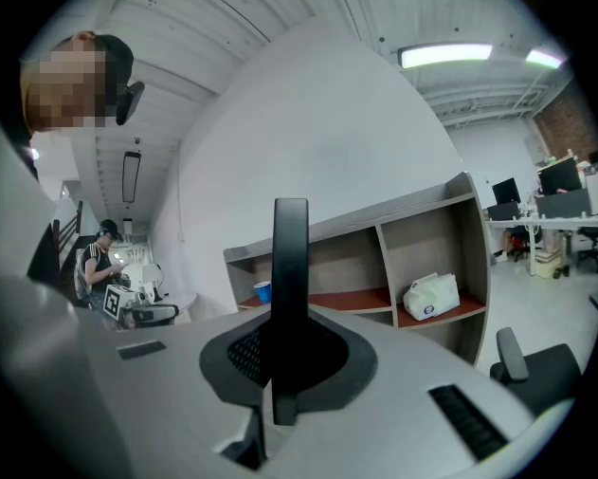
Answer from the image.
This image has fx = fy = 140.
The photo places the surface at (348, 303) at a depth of 39.6 centimetres.
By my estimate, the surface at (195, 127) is 111.4 centimetres from the camera.
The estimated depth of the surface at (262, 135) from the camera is 62.6 centimetres.
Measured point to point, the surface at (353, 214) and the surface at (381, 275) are 22.1 centimetres apart.
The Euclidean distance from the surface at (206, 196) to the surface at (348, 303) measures 113.7 centimetres.
